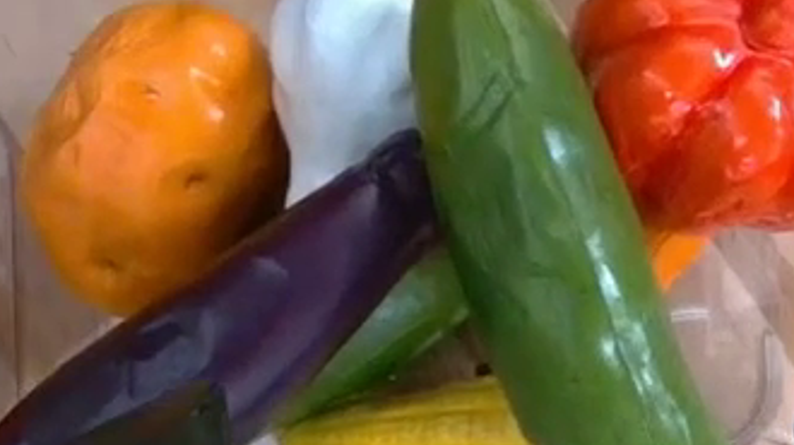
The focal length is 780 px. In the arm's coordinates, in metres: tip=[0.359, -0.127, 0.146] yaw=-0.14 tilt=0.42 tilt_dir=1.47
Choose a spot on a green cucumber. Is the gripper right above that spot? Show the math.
Green cucumber: at (573, 299)
Where the gripper would land: (507, 381)
Offset right in the image ~ 0.013 m
Offset up in the image ~ 0.017 m
Image right, in the arm's axes = (cos(yaw), sin(yaw)) = (cos(-0.14), sin(-0.14)) = (0.990, -0.140)
Image up, in the arm's axes = (-sin(yaw), cos(yaw)) = (0.140, 0.990)
Move = offset right * image right + offset up * image up = 0.013 * (0.990, -0.140) + 0.017 * (0.140, 0.990) = (0.015, 0.015) m
Target = tip + move = (0.359, -0.127) + (0.015, 0.015) = (0.374, -0.112) m
Length of the move = sqrt(0.015**2 + 0.015**2) = 0.021 m
Lined up (within 0.02 m)? 0.021 >= 0.02, so no
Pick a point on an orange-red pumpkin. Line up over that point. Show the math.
Orange-red pumpkin: at (742, 70)
Where the gripper would land: (507, 381)
Offset right in the image ~ 0.053 m
Offset up in the image ~ 0.069 m
Image right, in the arm's axes = (cos(yaw), sin(yaw)) = (cos(-0.14), sin(-0.14)) = (0.990, -0.140)
Image up, in the arm's axes = (-sin(yaw), cos(yaw)) = (0.140, 0.990)
Move = offset right * image right + offset up * image up = 0.053 * (0.990, -0.140) + 0.069 * (0.140, 0.990) = (0.062, 0.061) m
Target = tip + move = (0.359, -0.127) + (0.062, 0.061) = (0.421, -0.066) m
Length of the move = sqrt(0.062**2 + 0.061**2) = 0.087 m
Lined up to begin with (within 0.02 m)? 0.087 >= 0.02, so no
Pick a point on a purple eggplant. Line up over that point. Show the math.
Purple eggplant: at (236, 333)
Where the gripper would land: (507, 381)
Offset right in the image ~ -0.062 m
Offset up in the image ~ 0.009 m
Image right, in the arm's axes = (cos(yaw), sin(yaw)) = (cos(-0.14), sin(-0.14)) = (0.990, -0.140)
Image up, in the arm's axes = (-sin(yaw), cos(yaw)) = (0.140, 0.990)
Move = offset right * image right + offset up * image up = -0.062 * (0.990, -0.140) + 0.009 * (0.140, 0.990) = (-0.060, 0.018) m
Target = tip + move = (0.359, -0.127) + (-0.060, 0.018) = (0.299, -0.109) m
Length of the move = sqrt((-0.060)**2 + 0.018**2) = 0.063 m
Lined up to begin with (within 0.02 m)? 0.063 >= 0.02, so no
